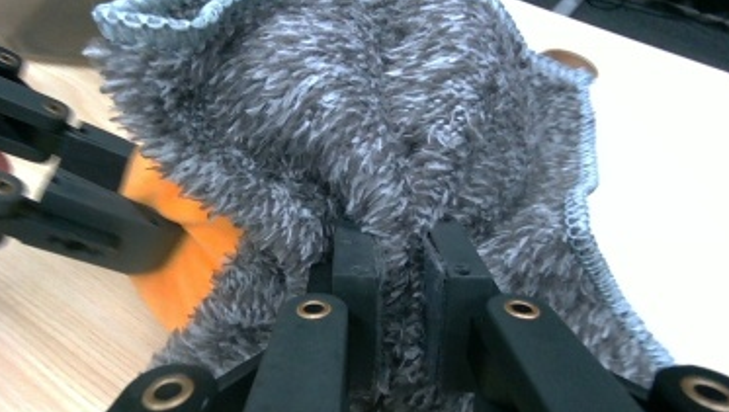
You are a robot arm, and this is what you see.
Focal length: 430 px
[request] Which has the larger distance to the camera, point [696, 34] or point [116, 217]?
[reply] Point [696, 34].
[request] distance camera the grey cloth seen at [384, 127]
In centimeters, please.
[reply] About 9.9 cm.
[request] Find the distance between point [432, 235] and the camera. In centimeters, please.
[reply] About 9.2 cm.
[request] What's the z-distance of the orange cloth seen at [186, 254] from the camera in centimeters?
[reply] About 11.6 cm.
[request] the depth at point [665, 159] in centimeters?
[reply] About 30.0 cm.
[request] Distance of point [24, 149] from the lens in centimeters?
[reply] About 13.4 cm.
